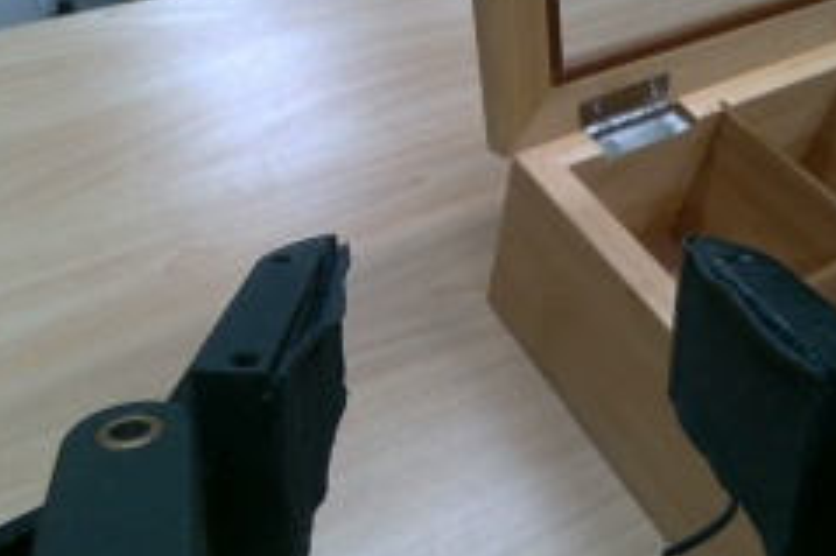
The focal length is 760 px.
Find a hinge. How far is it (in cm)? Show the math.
Pixel: (631, 117)
Edge pixels: (625, 90), (645, 146)
Apparent size = sqrt((645 - 625)^2 + (146 - 90)^2) = 59 px
Actual size: about 2.0 cm
Distance = focal length * actual size / apparent size = 760 * 2.0 / 59 = 25.8 cm
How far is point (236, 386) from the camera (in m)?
0.071
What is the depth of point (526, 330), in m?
0.270
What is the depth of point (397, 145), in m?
0.345
